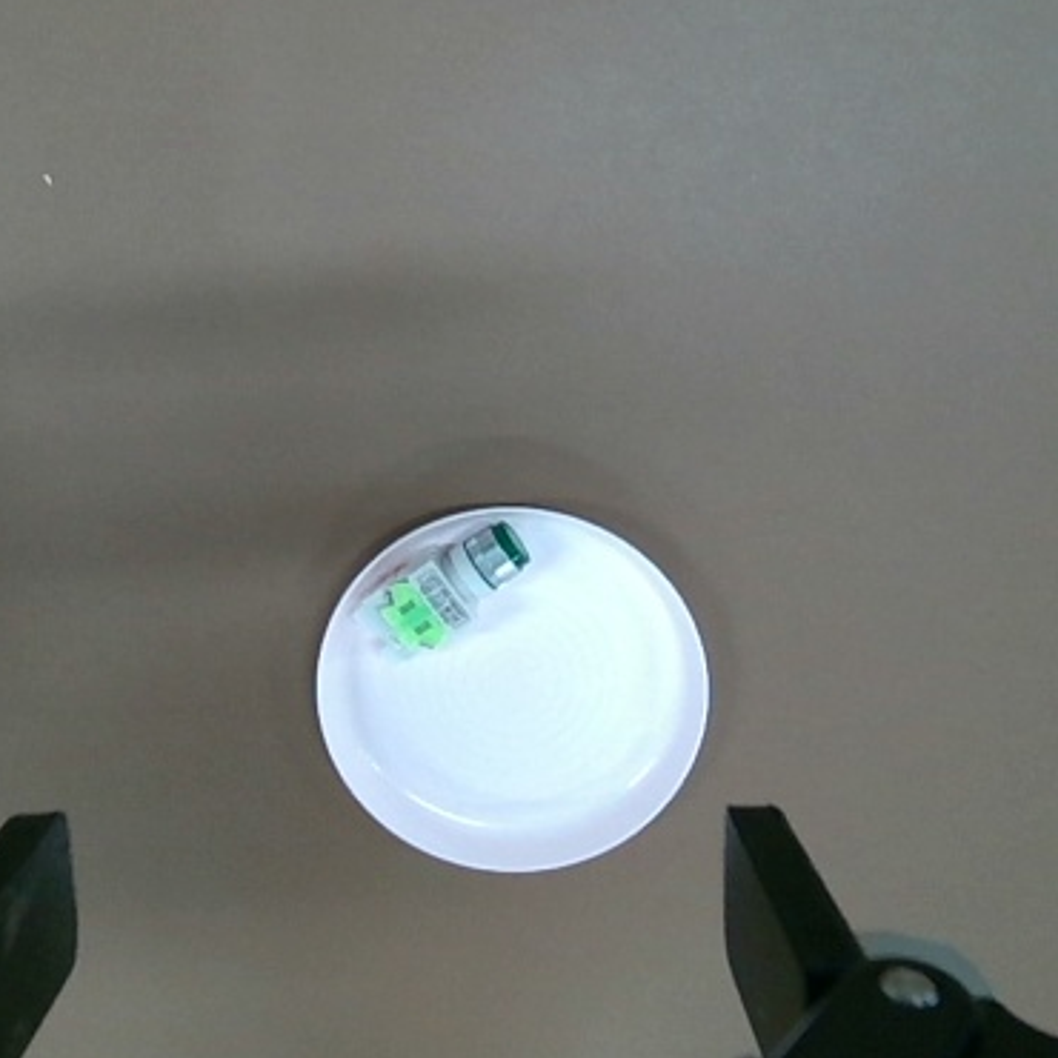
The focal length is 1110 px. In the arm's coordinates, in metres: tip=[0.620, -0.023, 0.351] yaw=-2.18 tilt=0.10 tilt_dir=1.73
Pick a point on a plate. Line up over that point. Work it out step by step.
Plate: pixel (539, 739)
Where the gripper would land: (494, 417)
Offset right in the picture ≈ 0.021 m
Offset up in the picture ≈ -0.159 m
Picture right, in the arm's axes = (cos(yaw), sin(yaw)) = (cos(-2.18), sin(-2.18)) = (-0.572, -0.820)
Picture up, in the arm's axes = (-sin(yaw), cos(yaw)) = (0.820, -0.572)
Move = offset right × picture right + offset up × picture up = 0.021 × (-0.572, -0.820) + (-0.159) × (0.820, -0.572) = (-0.142, 0.074) m
Target = tip + move = (0.620, -0.023) + (-0.142, 0.074) = (0.478, 0.051) m
Length of the move = √((-0.142)² + 0.074²) = 0.160 m
Lined up already (within 0.02 m)? 0.160 ≥ 0.02, so no
